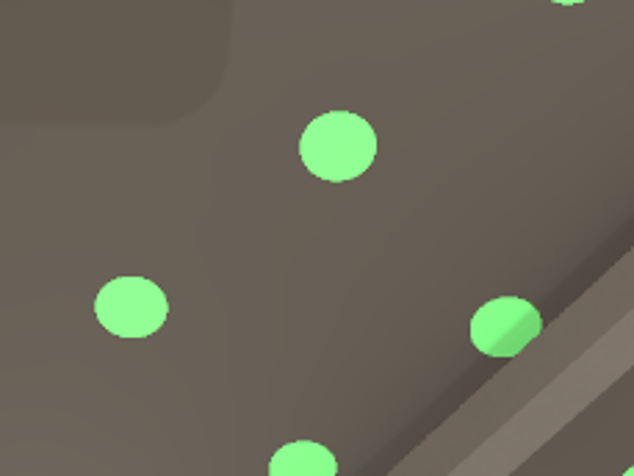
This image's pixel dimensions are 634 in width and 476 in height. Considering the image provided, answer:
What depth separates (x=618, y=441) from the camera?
0.13 m

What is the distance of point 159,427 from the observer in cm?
12.3

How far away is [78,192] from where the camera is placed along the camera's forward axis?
11.2cm

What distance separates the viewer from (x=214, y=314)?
4.65 inches

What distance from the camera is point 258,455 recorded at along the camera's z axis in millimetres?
125

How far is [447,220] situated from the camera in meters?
0.12

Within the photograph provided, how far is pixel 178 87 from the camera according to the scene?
4.27 inches
